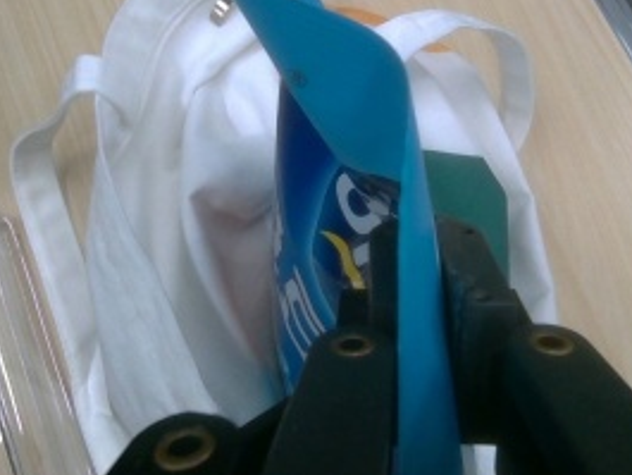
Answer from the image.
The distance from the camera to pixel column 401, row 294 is 3 in.
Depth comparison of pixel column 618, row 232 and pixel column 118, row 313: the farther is pixel column 618, row 232.
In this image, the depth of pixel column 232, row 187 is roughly 11 in.
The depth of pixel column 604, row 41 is 14 in.
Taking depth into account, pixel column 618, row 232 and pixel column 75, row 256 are 13 in apart.
